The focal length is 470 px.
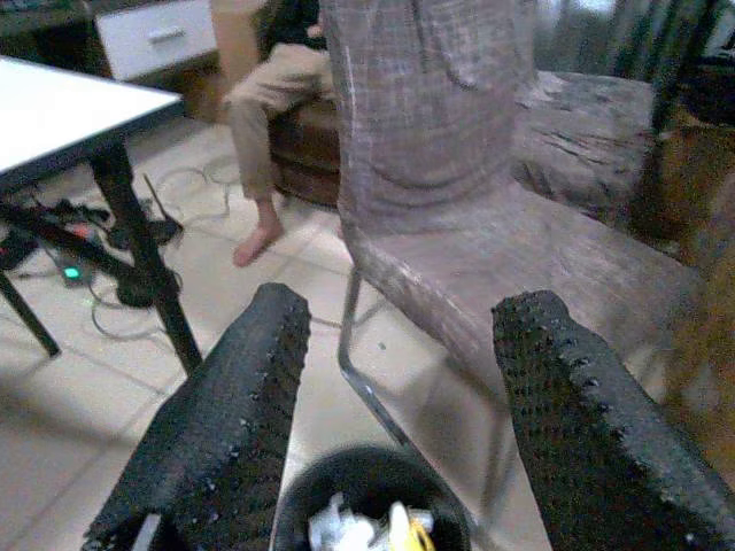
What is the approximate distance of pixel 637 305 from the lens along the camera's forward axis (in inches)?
25.24

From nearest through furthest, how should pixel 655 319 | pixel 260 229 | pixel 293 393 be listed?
pixel 293 393
pixel 655 319
pixel 260 229

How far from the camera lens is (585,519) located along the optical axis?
0.068 m

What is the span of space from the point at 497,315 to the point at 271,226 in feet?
4.330

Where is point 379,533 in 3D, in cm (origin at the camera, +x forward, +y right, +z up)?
(64.8, 1.5, -36.3)

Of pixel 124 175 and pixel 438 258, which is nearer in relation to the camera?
pixel 124 175

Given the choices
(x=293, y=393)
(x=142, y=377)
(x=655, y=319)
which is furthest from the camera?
(x=142, y=377)

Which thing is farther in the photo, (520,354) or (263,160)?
(263,160)

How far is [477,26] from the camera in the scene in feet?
2.481

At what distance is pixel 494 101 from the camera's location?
82.1cm

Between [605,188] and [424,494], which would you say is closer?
[424,494]

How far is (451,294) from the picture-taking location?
0.658 m

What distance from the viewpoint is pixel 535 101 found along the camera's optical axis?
120.7 cm

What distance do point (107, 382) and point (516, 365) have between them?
1.155 metres

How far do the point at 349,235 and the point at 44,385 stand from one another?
2.644ft

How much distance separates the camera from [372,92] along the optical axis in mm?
691

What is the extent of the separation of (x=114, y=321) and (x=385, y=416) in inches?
29.05

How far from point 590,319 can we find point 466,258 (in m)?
0.196

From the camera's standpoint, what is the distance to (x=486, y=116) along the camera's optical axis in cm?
82.5

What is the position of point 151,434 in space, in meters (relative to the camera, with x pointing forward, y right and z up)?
(0.063, -0.029, -0.022)

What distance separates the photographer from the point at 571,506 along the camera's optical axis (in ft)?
0.236

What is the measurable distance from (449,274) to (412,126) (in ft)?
0.824

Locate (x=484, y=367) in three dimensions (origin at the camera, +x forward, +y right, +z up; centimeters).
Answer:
(58.5, 14.4, -12.0)
